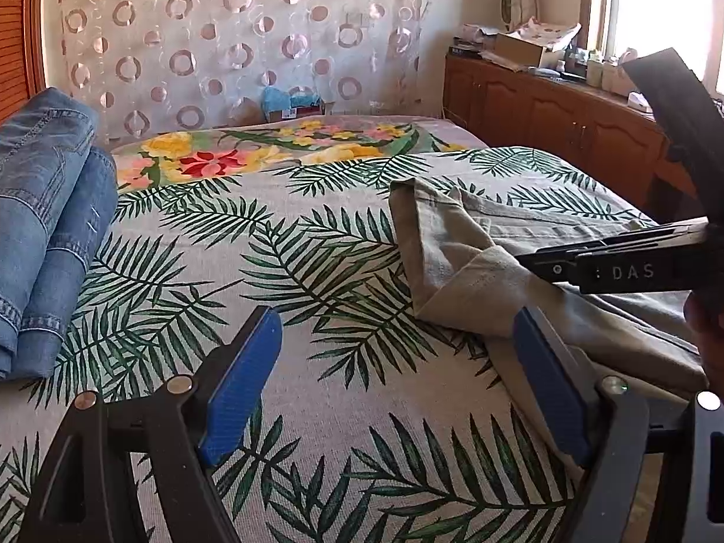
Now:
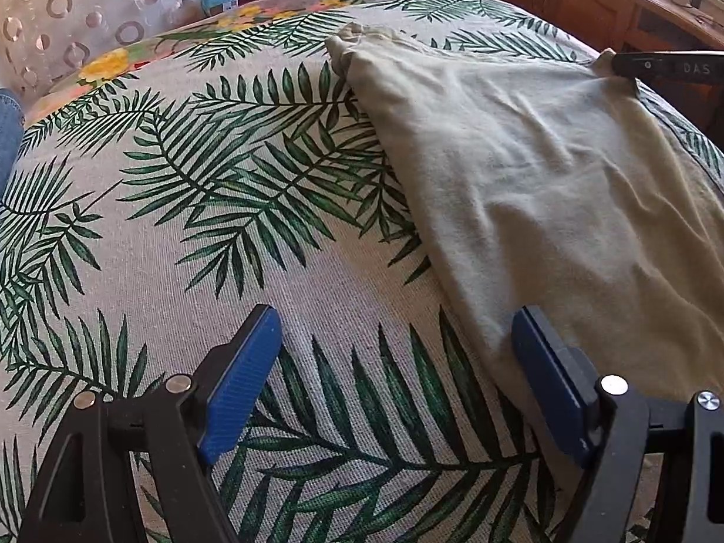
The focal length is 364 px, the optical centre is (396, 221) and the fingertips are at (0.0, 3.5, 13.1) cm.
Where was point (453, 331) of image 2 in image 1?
[520, 420]
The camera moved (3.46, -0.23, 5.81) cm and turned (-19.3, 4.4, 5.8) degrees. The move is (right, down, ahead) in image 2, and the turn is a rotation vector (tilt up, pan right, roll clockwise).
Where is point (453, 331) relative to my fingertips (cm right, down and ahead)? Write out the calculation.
In image 1: (520, 420)
Lens distortion: too large to triangulate
Estimated depth ≈ 11.8 cm
Right of the camera = (x - centre x) × depth / focal length = (453 - 396) × 11.8 / 364 = 1.8 cm
Down from the camera = (y - centre y) × depth / focal length = (331 - 221) × 11.8 / 364 = 3.6 cm
Offset = (right, down, depth) - fingertips = (1.8, 3.6, 11.8) - (0.0, 3.5, 13.1) = (1.8, 0.1, -1.3) cm
Would closing now pinch that exact spot? yes
